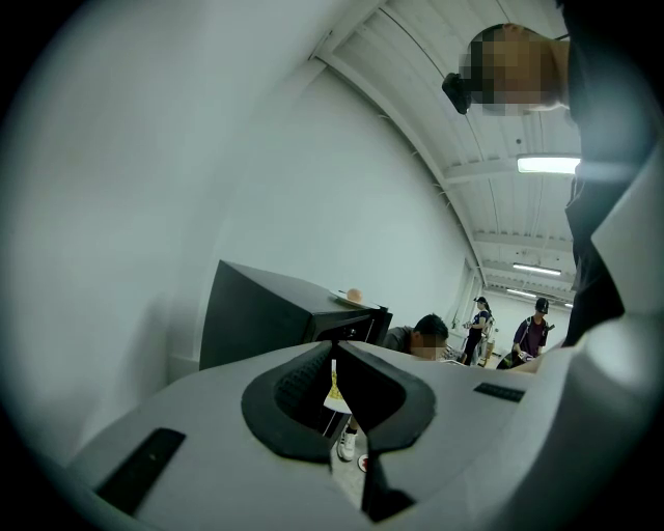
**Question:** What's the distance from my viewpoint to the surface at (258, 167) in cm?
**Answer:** 74.8

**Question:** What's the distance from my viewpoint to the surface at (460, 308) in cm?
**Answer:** 346.0

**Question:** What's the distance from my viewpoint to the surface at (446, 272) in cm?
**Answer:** 233.9

